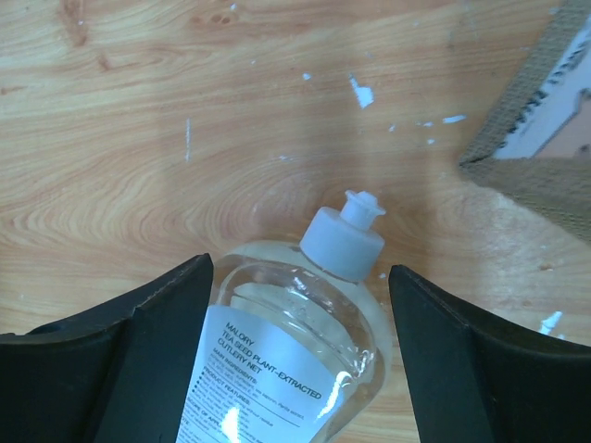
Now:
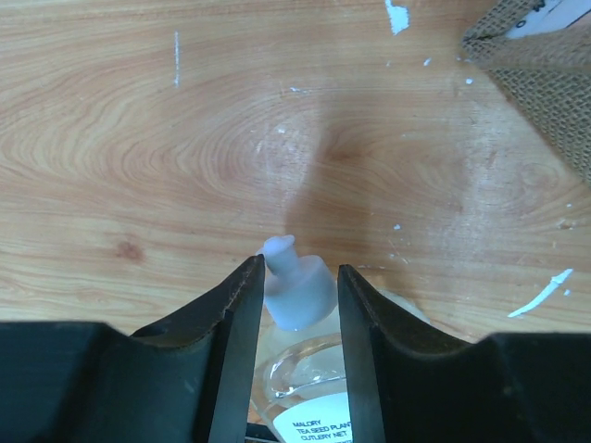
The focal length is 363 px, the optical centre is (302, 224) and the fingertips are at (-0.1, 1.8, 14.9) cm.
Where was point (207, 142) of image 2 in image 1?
[211, 206]
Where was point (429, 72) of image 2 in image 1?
[394, 136]
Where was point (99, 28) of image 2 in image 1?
[129, 120]
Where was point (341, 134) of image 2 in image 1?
[324, 193]
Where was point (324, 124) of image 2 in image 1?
[310, 185]
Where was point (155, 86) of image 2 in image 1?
[170, 162]
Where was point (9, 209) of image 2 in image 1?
[42, 273]
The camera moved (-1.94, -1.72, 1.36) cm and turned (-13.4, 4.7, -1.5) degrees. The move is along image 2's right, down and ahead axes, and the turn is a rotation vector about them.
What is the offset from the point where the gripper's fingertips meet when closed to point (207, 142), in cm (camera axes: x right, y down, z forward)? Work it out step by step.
Same point in image 1: (211, 206)
Lens distortion: small
Corrected for the turn = (211, 206) rotated by (13.4, -4.7, 1.5) degrees = (176, 114)
Disparity in x = 176 - 207 = -31 px
Pixels from centre = 176 - 302 = -126 px
Depth = (focal length * move right - pixels from centre * move ahead) / disparity = (363 * (-1.94) - (-126) * 1.36) / (-31) = (-704.22 - (-171.36)) / (-31) = -532.86 / (-31) = 17.2 cm
Right of the camera = (x - centre x) * depth / focal length = (207 - 302) * 17.2 / 363 = -4.5 cm
Down from the camera = (y - centre y) * depth / focal length = (142 - 224) * 17.2 / 363 = -3.9 cm
From the fingertips = (right, down, depth) - fingertips = (-4.5, -3.9, 17.2) - (-0.1, 1.8, 14.9) = (-4.4, -5.7, 2.3) cm
Between the fingers? no
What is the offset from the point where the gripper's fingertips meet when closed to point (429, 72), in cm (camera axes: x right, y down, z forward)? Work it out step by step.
Same point in image 1: (394, 136)
Lens distortion: small
Corrected for the turn = (394, 136) rotated by (13.4, -4.7, 1.5) degrees = (373, 44)
Disparity in x = 373 - 429 = -56 px
Pixels from centre = 373 - 302 = 71 px
Depth = (focal length * move right - pixels from centre * move ahead) / disparity = (363 * (-1.94) - 71 * 1.36) / (-56) = (-704.22 - 96.56) / (-56) = -800.78 / (-56) = 14.3 cm
Right of the camera = (x - centre x) * depth / focal length = (429 - 302) * 14.3 / 363 = 5.0 cm
Down from the camera = (y - centre y) * depth / focal length = (72 - 224) * 14.3 / 363 = -6.0 cm
From the fingertips = (right, down, depth) - fingertips = (5.0, -6.0, 14.3) - (-0.1, 1.8, 14.9) = (5.1, -7.8, -0.6) cm
Between the fingers? no
